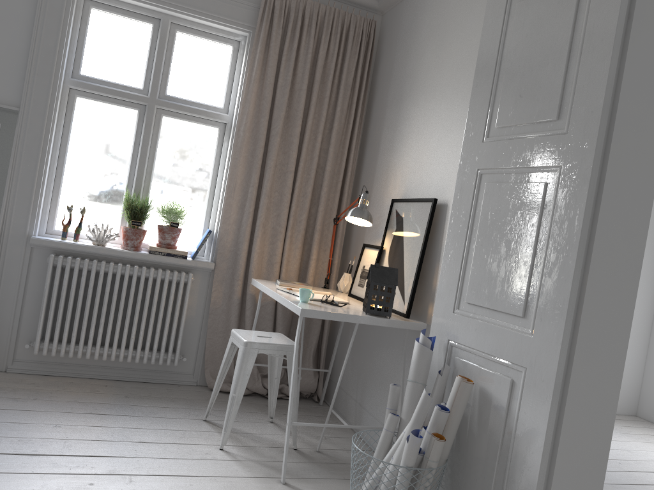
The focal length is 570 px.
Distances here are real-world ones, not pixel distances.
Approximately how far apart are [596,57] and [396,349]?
1.74m

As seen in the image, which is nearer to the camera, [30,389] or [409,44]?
[30,389]

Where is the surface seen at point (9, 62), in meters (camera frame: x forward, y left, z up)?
(3.29, 1.84, 1.05)

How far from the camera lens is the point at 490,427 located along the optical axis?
6.85 ft

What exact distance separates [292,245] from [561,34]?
2176mm

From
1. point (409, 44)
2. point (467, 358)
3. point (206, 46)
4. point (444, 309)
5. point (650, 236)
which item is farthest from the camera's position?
point (650, 236)

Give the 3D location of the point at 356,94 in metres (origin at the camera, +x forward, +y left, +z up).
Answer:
(3.86, -0.20, 1.02)

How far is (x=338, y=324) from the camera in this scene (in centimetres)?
390

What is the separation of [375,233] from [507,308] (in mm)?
1522

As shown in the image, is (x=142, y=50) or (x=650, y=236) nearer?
(x=142, y=50)

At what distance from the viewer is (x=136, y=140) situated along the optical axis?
363 centimetres

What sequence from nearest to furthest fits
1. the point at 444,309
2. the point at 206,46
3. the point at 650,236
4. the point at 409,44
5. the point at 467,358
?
the point at 467,358 → the point at 444,309 → the point at 409,44 → the point at 206,46 → the point at 650,236

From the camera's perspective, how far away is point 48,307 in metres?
3.44

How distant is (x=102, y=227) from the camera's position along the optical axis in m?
3.50

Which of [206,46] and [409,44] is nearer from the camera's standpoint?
[409,44]

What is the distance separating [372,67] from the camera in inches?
158

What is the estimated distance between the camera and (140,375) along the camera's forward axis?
11.9 feet

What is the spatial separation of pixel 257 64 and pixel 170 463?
7.93 ft

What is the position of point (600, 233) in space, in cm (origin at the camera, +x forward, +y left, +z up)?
(189, -91, 3)

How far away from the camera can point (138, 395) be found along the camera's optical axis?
3.34 m

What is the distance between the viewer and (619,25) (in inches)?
73.5

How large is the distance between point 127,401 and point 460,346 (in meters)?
1.97

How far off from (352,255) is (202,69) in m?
1.59
